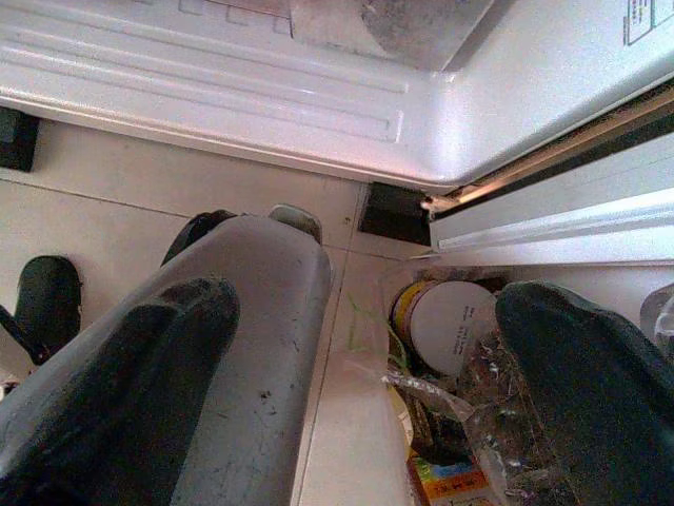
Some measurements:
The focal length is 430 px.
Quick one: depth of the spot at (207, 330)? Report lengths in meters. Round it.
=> About 0.09 m
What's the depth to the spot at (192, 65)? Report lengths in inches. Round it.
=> About 18 in
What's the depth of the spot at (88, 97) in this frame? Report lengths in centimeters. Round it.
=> About 46 cm
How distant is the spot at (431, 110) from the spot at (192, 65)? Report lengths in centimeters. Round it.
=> About 26 cm
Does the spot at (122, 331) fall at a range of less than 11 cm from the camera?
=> Yep
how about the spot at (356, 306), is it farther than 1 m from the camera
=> Nope
